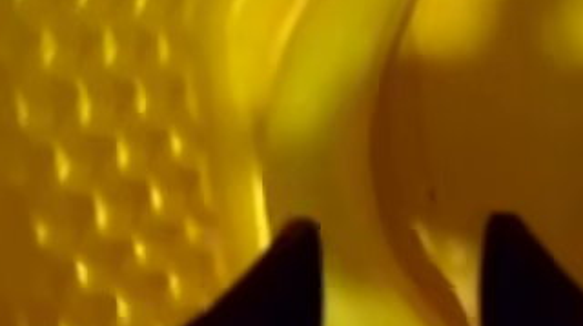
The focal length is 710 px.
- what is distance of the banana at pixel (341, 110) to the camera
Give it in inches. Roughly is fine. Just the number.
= 8
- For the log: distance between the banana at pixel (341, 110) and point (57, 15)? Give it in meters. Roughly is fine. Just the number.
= 0.09
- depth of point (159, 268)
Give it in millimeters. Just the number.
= 201
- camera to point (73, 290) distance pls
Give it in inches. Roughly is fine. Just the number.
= 7
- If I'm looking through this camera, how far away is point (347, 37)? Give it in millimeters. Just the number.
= 201
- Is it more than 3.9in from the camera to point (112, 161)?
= Yes.
